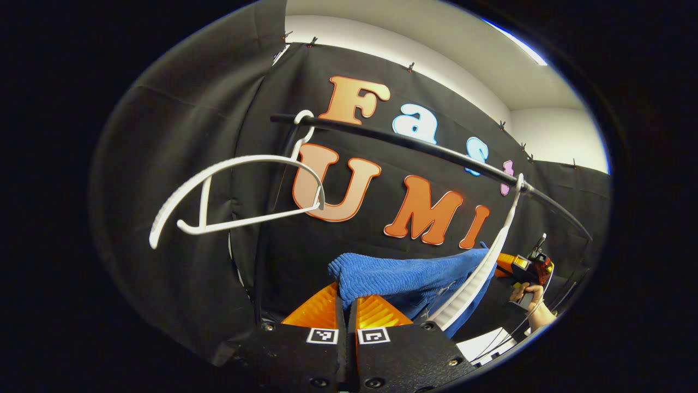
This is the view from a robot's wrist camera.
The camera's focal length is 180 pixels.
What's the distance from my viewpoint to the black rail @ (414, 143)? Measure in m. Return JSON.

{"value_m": 0.209}

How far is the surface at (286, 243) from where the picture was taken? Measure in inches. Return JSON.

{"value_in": 27.5}

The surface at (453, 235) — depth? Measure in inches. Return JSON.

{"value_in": 29.8}

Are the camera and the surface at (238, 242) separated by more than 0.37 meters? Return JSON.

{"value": true}

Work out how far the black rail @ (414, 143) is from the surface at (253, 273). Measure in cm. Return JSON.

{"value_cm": 92.1}

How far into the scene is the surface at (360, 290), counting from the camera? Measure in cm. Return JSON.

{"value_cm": 11.1}

